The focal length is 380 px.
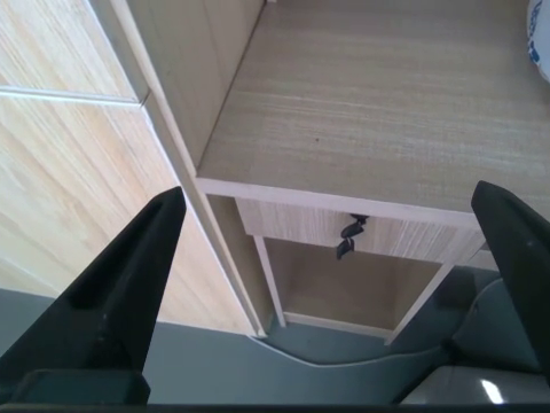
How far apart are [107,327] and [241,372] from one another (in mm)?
892

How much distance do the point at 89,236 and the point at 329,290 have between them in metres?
0.528

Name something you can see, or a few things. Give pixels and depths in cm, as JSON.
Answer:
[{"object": "drawer key", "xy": [348, 235], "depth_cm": 37.8}]

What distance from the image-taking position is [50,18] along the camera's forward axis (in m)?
0.226

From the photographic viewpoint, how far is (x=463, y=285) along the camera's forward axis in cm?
94.9

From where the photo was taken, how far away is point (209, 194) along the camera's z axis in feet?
1.323

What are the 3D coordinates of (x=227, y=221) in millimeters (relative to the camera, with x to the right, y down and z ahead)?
(-59, 20, 472)

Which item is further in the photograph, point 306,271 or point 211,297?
point 306,271

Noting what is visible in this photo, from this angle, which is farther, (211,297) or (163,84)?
(211,297)

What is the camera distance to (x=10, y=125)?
1.066ft

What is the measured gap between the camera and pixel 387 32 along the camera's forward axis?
0.457 meters

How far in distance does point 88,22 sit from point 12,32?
0.057 meters

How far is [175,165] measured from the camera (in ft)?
1.115

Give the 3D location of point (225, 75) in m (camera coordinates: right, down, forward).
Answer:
(-0.053, -0.141, 0.408)

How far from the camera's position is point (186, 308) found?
74.8cm

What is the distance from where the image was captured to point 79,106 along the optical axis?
28.8cm
